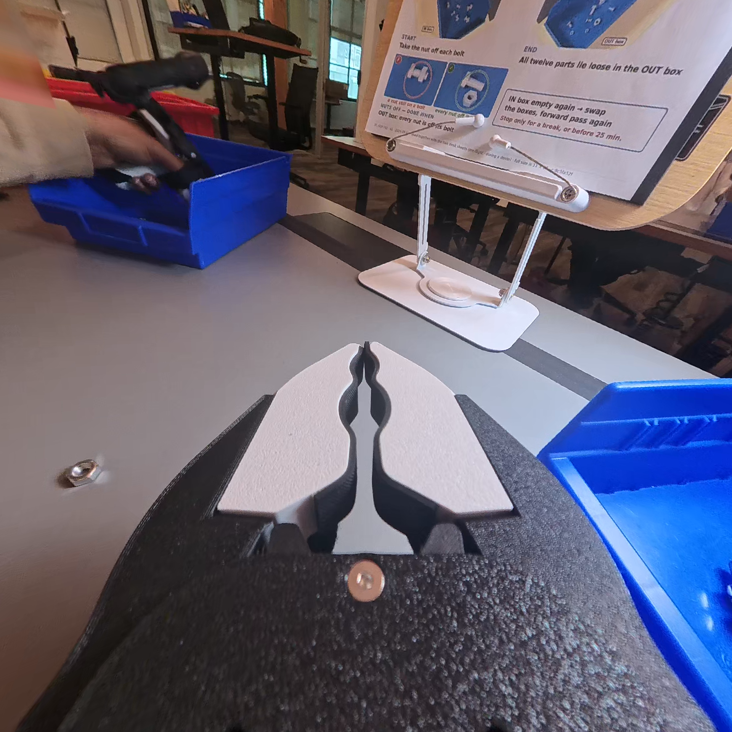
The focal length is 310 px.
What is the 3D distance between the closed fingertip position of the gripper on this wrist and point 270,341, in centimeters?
19.2

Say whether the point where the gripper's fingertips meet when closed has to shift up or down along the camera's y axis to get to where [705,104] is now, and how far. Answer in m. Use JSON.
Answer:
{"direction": "up", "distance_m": 0.173}

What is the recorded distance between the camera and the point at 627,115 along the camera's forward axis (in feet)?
0.775

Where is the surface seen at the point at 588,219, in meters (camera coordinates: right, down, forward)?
(0.192, -0.127, 0.266)

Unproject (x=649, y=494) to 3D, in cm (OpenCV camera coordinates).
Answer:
(21.3, 9.6, 23.0)

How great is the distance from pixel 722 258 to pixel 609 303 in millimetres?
1166

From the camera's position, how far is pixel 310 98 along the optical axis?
2.979 meters

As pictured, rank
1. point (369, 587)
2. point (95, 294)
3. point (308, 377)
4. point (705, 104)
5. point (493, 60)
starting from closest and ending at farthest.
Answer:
point (369, 587) → point (308, 377) → point (705, 104) → point (493, 60) → point (95, 294)

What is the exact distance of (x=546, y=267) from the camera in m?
2.527

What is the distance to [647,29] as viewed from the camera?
0.223 meters

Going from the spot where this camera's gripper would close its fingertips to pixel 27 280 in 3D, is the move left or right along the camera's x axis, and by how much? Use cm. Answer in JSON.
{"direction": "left", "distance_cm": 36.2}

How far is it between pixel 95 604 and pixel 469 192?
2.009m

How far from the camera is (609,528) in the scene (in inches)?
6.06

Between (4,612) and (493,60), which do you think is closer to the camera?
(4,612)

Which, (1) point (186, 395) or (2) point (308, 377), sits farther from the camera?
(1) point (186, 395)

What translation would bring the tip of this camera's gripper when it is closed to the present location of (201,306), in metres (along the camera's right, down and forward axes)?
(-0.180, -0.057, 0.192)

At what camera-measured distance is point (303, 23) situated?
470.5 cm

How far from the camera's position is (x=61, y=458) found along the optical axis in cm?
19.4

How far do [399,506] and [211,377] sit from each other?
0.239 meters

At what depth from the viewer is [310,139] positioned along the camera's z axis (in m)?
3.204

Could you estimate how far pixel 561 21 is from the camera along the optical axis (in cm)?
24.9

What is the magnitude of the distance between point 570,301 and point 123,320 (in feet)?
7.226

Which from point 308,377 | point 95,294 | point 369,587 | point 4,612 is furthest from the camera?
point 95,294

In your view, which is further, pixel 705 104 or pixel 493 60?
pixel 493 60

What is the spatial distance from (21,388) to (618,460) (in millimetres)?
424

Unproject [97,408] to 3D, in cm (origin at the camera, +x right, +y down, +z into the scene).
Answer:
(-19.6, 3.1, 22.4)

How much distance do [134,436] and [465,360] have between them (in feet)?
0.967
